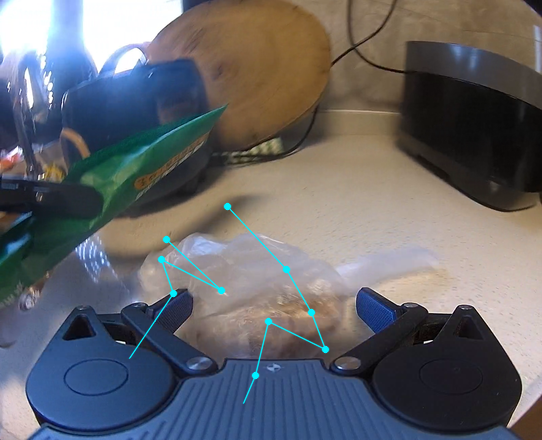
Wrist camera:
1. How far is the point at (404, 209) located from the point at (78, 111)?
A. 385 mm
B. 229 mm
A.
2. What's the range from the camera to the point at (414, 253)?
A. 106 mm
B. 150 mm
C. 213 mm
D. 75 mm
C.
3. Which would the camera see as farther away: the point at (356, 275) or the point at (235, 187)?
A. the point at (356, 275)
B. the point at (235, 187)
B.
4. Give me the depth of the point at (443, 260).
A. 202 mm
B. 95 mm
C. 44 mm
A.
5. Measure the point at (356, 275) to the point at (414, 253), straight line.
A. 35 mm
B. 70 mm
B.
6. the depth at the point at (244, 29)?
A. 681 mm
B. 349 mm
B.
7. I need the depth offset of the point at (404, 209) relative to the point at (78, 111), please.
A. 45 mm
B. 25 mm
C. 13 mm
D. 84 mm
D.
